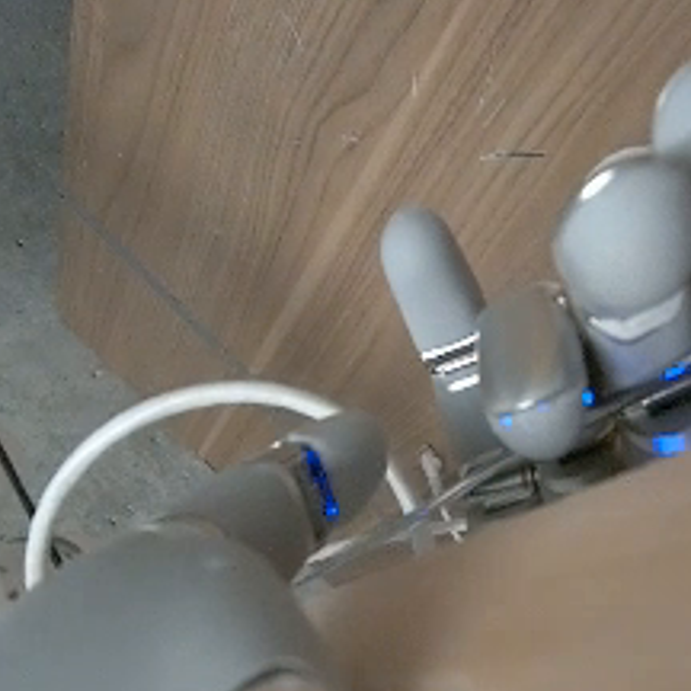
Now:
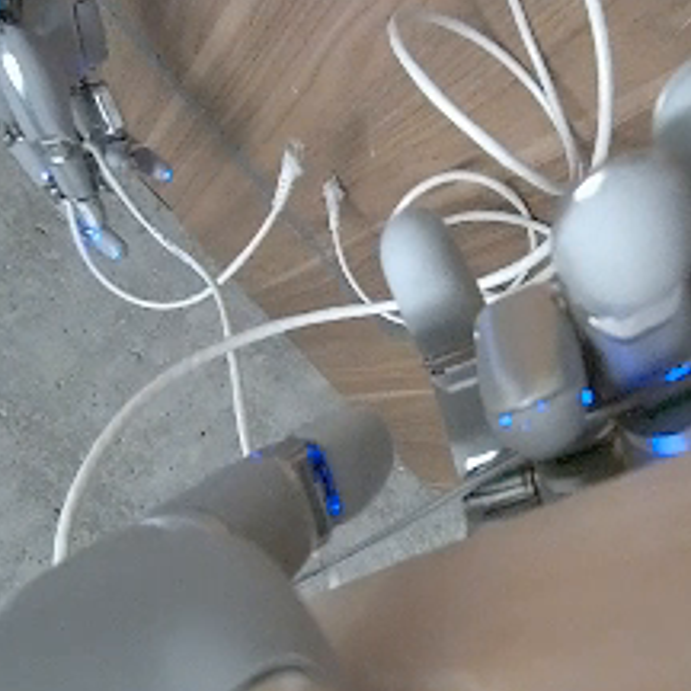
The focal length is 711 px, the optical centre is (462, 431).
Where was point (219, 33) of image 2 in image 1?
[282, 322]
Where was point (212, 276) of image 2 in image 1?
hidden
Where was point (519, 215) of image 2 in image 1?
hidden
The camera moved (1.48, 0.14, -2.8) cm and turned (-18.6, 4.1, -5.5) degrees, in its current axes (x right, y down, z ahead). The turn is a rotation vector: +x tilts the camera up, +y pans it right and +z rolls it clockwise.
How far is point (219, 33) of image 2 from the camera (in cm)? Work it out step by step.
Same point in image 1: (282, 322)
Lens distortion: small, but non-square pixels can throw off triangulation
Depth ≈ 52.8 cm
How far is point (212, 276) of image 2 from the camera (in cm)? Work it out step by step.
Same point in image 1: hidden, so can't triangulate
Depth ≈ 85.4 cm
